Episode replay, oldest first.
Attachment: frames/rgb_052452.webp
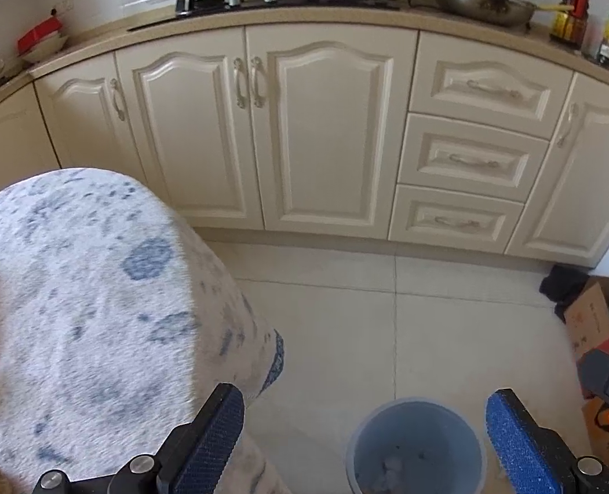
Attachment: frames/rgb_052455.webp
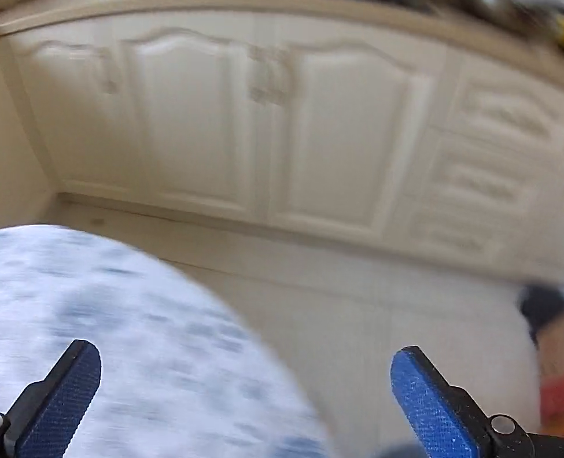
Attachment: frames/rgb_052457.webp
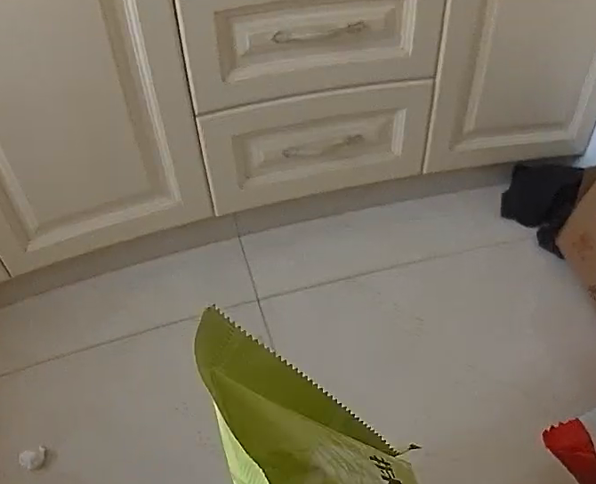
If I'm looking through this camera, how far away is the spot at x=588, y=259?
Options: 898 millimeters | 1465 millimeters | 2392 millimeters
898 millimeters
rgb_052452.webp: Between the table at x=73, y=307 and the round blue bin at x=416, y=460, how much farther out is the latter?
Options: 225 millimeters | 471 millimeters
471 millimeters
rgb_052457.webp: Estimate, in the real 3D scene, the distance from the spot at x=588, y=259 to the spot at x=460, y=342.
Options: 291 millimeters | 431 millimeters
291 millimeters
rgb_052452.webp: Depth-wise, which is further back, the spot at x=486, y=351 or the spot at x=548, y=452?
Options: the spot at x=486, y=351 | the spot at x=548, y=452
the spot at x=486, y=351
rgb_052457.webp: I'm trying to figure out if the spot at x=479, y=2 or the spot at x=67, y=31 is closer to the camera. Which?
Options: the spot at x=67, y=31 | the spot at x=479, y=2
the spot at x=67, y=31
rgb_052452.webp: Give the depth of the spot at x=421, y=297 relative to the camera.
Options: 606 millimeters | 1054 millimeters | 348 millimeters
1054 millimeters
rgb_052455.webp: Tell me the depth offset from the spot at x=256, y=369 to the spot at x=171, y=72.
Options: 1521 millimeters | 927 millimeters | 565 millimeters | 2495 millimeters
565 millimeters
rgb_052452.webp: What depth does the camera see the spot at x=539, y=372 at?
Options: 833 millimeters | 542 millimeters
833 millimeters
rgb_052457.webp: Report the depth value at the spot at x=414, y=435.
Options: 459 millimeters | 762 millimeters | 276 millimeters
762 millimeters
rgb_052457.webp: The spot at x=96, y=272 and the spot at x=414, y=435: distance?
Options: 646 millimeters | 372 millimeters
646 millimeters
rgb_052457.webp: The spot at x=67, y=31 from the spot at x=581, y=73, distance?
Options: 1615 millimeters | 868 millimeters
868 millimeters
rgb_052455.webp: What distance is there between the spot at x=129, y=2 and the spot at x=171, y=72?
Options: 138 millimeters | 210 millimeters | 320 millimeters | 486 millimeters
210 millimeters
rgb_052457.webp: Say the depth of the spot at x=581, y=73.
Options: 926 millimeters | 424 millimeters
926 millimeters
